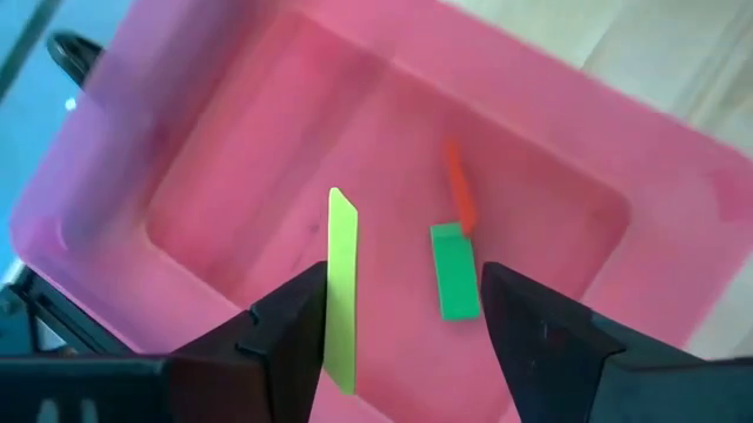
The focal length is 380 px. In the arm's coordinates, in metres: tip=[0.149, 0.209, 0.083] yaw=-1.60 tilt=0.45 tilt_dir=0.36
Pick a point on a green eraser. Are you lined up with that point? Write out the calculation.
Green eraser: pixel (453, 263)
Going straight down, the gripper lands at: (431, 263)
Error right in the image ≈ 0.012 m
Error up in the image ≈ -0.001 m
Image right, in the arm's axes = (cos(yaw), sin(yaw)) = (cos(-1.60), sin(-1.60)) = (-0.029, -1.000)
Image up, in the arm's axes = (-sin(yaw), cos(yaw)) = (1.000, -0.029)
Move = error right * image right + error up * image up = 0.012 * (-0.029, -1.000) + (-0.001) * (1.000, -0.029) = (-0.001, -0.012) m
Target = tip + move = (0.149, 0.209) + (-0.001, -0.012) = (0.148, 0.197) m
Length of the move = sqrt((-0.001)^2 + (-0.012)^2) = 0.012 m
Lined up (within 0.02 m)? 0.012 < 0.02, so yes
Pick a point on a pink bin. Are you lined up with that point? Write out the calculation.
Pink bin: pixel (260, 101)
Going straight down, the gripper lands at: (431, 263)
Error right in the image ≈ -0.100 m
Error up in the image ≈ 0.094 m
Image right, in the arm's axes = (cos(yaw), sin(yaw)) = (cos(-1.60), sin(-1.60)) = (-0.029, -1.000)
Image up, in the arm's axes = (-sin(yaw), cos(yaw)) = (1.000, -0.029)
Move = error right * image right + error up * image up = -0.100 * (-0.029, -1.000) + 0.094 * (1.000, -0.029) = (0.097, 0.097) m
Target = tip + move = (0.149, 0.209) + (0.097, 0.097) = (0.246, 0.306) m
Length of the move = sqrt(0.097^2 + 0.097^2) = 0.137 m
Lined up (within 0.02 m)? 0.137 >= 0.02, so no
